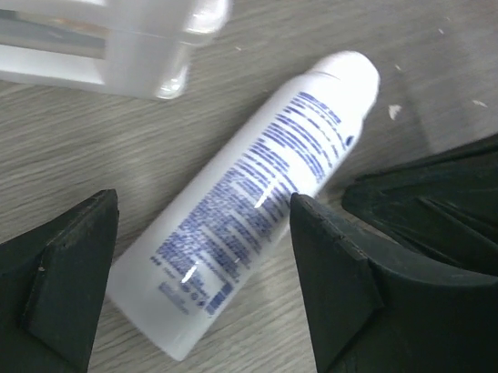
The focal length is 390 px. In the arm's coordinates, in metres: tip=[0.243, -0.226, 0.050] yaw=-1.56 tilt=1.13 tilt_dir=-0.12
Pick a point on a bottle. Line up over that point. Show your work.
Bottle: at (188, 263)
Going straight down, the gripper lands at: (202, 204)
Error right in the picture ~ -0.006 m
Error up in the picture ~ -0.021 m
Picture right, in the arm's axes = (cos(yaw), sin(yaw)) = (cos(-1.56), sin(-1.56)) = (0.011, -1.000)
Picture up, in the arm's axes = (-sin(yaw), cos(yaw)) = (1.000, 0.011)
Move = error right * picture right + error up * picture up = -0.006 * (0.011, -1.000) + (-0.021) * (1.000, 0.011) = (-0.021, 0.006) m
New position = tip + move = (0.243, -0.226) + (-0.021, 0.006) = (0.222, -0.220) m
Length of the move = sqrt((-0.021)**2 + 0.006**2) = 0.022 m
Lined up already (within 0.02 m)? 0.022 >= 0.02, so no
